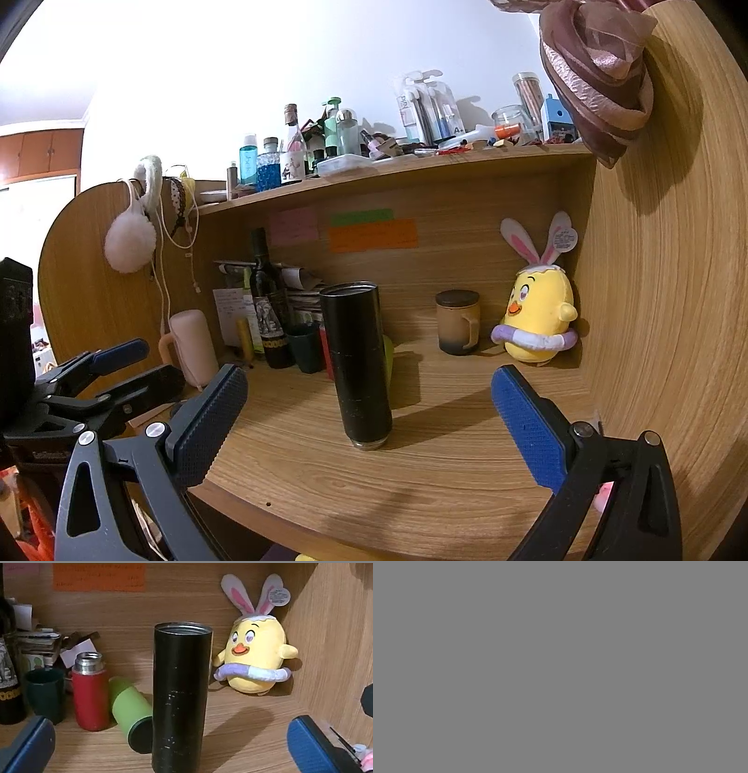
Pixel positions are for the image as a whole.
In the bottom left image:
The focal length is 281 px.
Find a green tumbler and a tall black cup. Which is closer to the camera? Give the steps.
Green tumbler: pixel (132, 713), depth ≈ 40.6 cm
Tall black cup: pixel (181, 704), depth ≈ 29.5 cm
Depths: 29.5 < 40.6
Answer: tall black cup
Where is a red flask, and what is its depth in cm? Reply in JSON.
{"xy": [90, 693], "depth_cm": 42.6}
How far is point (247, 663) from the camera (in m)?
0.571
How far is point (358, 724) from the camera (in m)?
0.405
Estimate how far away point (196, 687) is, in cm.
29.4
